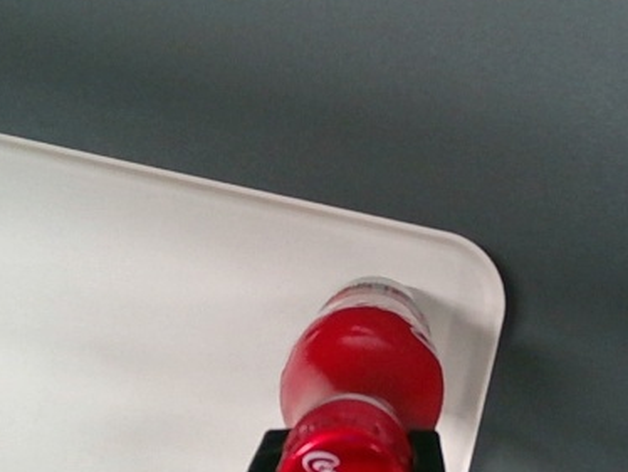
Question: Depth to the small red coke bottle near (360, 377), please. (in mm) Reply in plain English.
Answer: From the viewpoint of this photo, the small red coke bottle near (360, 377) is 168 mm away.

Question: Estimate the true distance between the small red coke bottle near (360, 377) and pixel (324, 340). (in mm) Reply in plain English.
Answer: The segment joining the small red coke bottle near (360, 377) and pixel (324, 340) has a length of 16 mm.

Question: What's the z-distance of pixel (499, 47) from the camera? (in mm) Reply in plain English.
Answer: The depth of pixel (499, 47) is 322 mm.

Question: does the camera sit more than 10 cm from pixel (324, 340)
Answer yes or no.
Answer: yes

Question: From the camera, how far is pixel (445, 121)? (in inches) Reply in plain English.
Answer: From the viewpoint of this photo, pixel (445, 121) is 12.8 in away.

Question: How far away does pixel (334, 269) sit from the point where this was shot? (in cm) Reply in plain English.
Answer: Along the camera's viewing axis, pixel (334, 269) is 33.4 cm out.

